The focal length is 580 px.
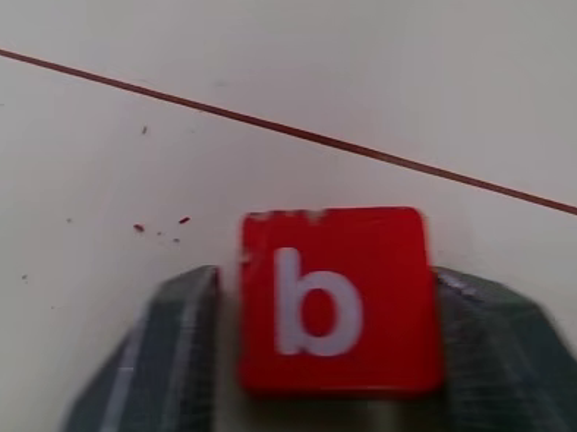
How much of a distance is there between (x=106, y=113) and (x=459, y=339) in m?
0.088

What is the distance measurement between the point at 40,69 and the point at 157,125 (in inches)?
1.35

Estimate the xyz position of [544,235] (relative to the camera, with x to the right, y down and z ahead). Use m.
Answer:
(0.047, 0.004, 0.114)

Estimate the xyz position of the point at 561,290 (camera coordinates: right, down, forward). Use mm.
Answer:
(48, 13, 108)

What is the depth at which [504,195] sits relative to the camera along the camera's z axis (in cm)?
11.7

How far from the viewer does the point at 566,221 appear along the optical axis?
0.115 meters

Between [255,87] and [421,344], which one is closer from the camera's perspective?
[421,344]

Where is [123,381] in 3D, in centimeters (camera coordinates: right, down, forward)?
(-2.0, 2.0, 6.8)

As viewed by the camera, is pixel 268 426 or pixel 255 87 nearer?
pixel 268 426

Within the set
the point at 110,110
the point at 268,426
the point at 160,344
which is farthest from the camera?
the point at 110,110

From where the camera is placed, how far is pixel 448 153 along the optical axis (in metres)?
0.121

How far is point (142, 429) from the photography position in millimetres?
62

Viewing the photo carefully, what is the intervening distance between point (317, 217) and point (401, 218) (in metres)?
0.014

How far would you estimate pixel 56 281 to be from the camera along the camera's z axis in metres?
0.108

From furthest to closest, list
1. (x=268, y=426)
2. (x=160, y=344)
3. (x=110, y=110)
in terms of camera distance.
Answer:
(x=110, y=110) → (x=268, y=426) → (x=160, y=344)

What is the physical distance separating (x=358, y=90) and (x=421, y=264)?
0.156 feet

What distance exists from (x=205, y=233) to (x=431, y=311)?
0.149 feet

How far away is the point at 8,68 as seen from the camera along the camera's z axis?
0.441 feet

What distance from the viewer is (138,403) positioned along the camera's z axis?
65 millimetres

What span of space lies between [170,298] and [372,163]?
55mm

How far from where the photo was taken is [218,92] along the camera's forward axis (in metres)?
0.130

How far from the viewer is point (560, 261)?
0.111 metres
